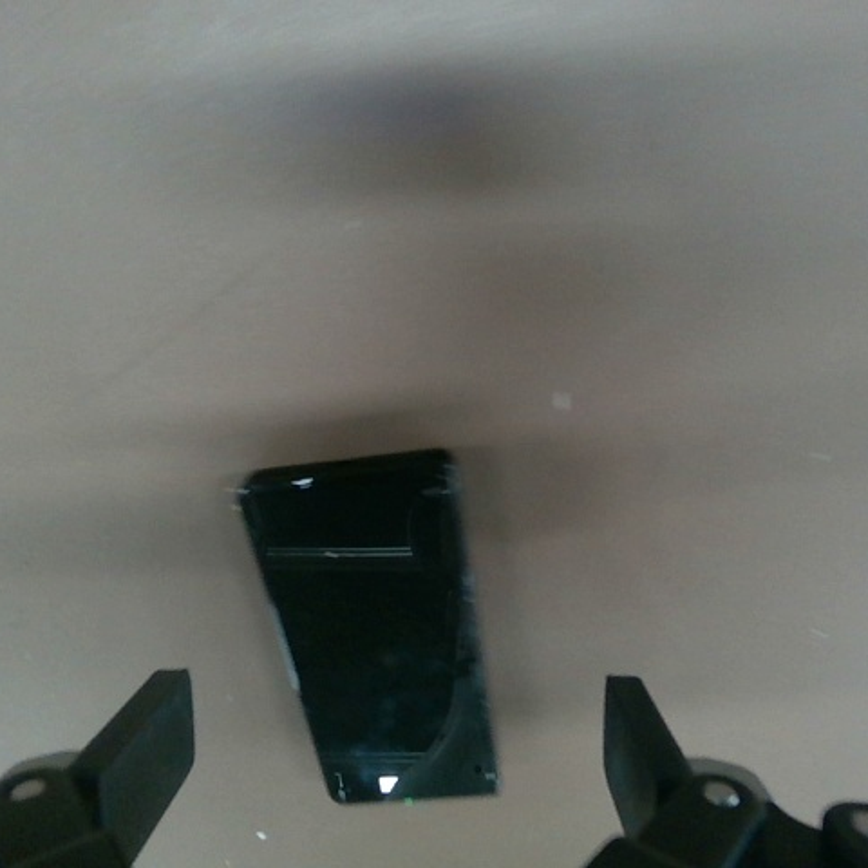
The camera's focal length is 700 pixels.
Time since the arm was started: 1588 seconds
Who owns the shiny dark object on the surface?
Can't tell from the photo
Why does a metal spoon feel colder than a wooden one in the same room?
Metal conducts heat away from your hand faster than wood does.
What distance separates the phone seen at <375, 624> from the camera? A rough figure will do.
Approx. 25 cm
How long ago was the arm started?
The arm was started 1588 seconds ago.
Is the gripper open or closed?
Open
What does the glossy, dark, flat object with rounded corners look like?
A black phone
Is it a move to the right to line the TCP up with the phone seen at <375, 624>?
Nope
